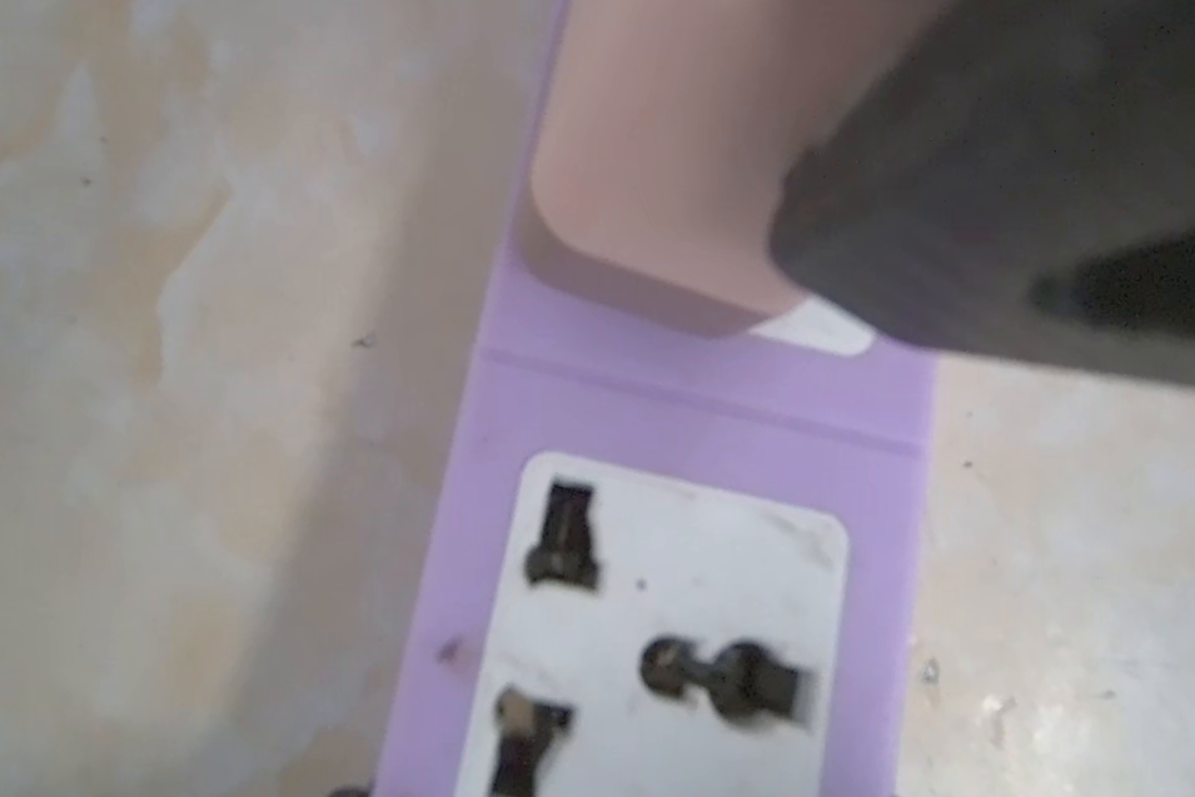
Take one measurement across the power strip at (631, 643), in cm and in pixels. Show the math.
True span ≈ 4.2 cm
Opposite edges: (418, 596), (901, 704)
Apparent span = √((901 − 418)² + (704 − 596)²) = 495 px
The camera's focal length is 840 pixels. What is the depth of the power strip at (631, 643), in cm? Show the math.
Distance = focal length × true span / apparent span = 840 × 4.2 / 495 = 7.1 cm
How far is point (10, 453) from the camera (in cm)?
10.0
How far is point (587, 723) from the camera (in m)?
0.070
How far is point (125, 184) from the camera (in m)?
0.109
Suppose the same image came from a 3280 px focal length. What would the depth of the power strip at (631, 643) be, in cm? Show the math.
Distance = focal length × true span / apparent span = 3280 × 4.2 / 495 = 27.8 cm
